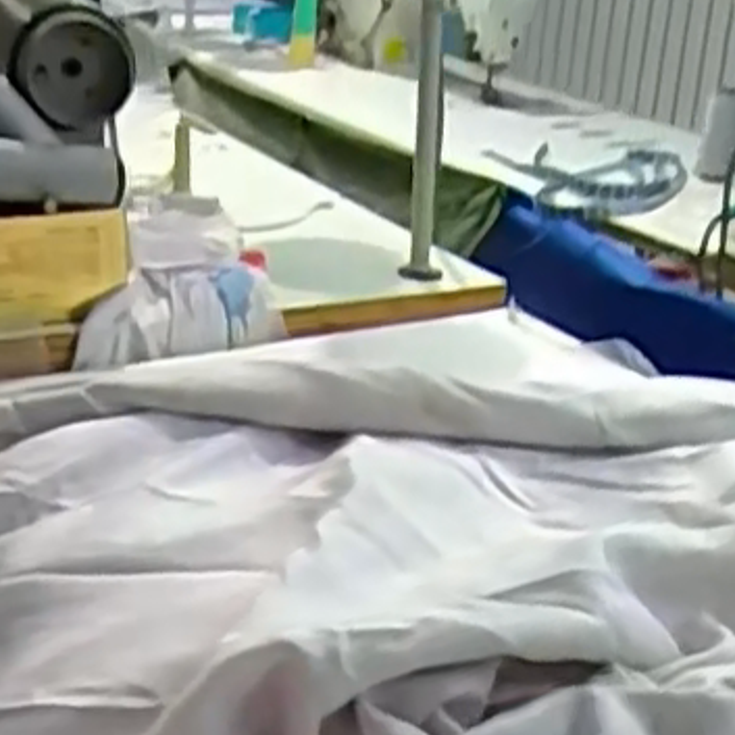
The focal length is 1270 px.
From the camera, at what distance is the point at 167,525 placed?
0.621 m

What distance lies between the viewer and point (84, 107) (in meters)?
0.934

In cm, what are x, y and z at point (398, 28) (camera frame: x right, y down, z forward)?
(5.3, -55.7, 209.8)

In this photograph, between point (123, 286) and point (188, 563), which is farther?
point (123, 286)

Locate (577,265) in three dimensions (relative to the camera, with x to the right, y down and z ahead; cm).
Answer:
(22.7, -11.0, 135.8)

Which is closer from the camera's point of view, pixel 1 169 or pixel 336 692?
pixel 336 692

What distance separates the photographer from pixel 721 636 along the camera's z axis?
541 mm

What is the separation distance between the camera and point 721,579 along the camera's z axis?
0.572m

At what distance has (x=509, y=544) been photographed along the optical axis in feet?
1.965

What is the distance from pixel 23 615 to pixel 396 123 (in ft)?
5.236

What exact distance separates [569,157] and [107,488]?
109.2cm

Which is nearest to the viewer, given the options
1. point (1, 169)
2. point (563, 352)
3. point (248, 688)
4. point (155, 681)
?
point (248, 688)

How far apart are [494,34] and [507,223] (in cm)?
58.8

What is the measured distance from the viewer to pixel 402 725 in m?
0.468

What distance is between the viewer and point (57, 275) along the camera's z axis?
2.877ft

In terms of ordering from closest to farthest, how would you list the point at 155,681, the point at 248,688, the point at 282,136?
the point at 248,688 → the point at 155,681 → the point at 282,136

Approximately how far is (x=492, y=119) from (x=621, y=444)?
118.8cm

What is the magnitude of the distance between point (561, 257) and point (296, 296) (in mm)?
467

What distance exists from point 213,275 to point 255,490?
0.337 meters

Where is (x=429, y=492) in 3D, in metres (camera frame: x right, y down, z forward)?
(0.032, 0.064, 0.643)

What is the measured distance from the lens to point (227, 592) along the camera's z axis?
1.894 feet

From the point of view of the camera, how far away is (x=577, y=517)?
662 mm

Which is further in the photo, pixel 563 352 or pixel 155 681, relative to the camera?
pixel 563 352
